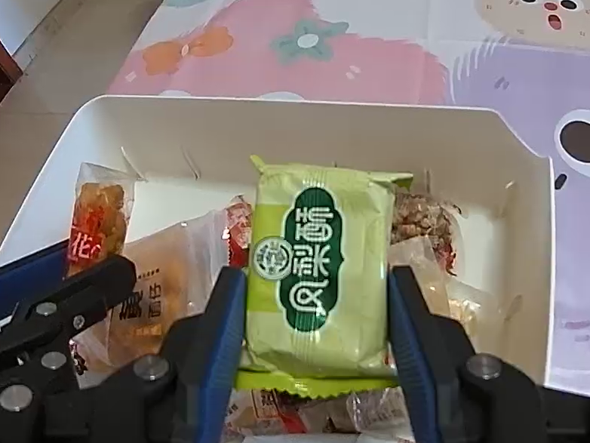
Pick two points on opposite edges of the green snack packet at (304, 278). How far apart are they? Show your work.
True size ~ 3.6 cm
Edge pixels: (249, 274), (385, 284)
Size in pixels = sqrt((385 - 249)**2 + (284 - 274)**2) = 136 px
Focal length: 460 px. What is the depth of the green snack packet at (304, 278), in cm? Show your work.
Distance = focal length * true size / size in pixels = 460 * 3.6 / 136 = 12.2 cm
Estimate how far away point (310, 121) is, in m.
0.278
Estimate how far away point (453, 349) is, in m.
0.086
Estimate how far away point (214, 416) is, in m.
0.077
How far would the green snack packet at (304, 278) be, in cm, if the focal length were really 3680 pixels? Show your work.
Distance = focal length * true size / size in pixels = 3680 * 3.6 / 136 = 97.4 cm
